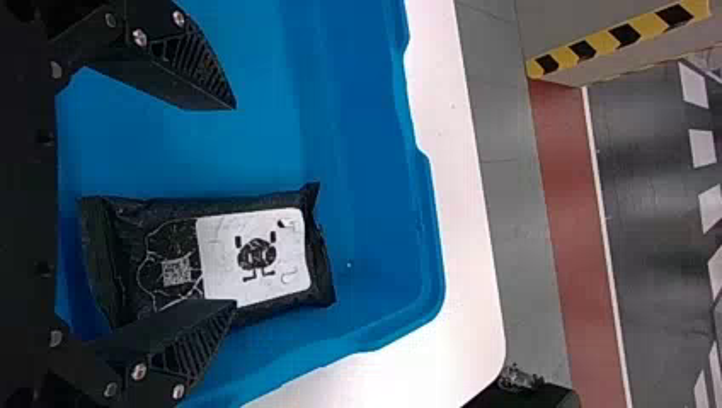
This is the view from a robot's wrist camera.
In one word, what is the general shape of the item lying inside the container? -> Rectangular
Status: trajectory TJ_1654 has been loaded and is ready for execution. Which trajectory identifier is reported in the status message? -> The reported trajectory identifier is TJ_1654.
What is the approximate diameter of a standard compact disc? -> About 12 centimetres
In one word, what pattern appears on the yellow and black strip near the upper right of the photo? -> Striped
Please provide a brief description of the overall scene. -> A black gripper is positioned over a blue plastic container that holds a dark packet with a white printed panel. The container rests on a white surface, and a floor with grey and red areas and white markings is visible to the right.
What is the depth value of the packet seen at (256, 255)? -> Estimated at 9.2 inches.
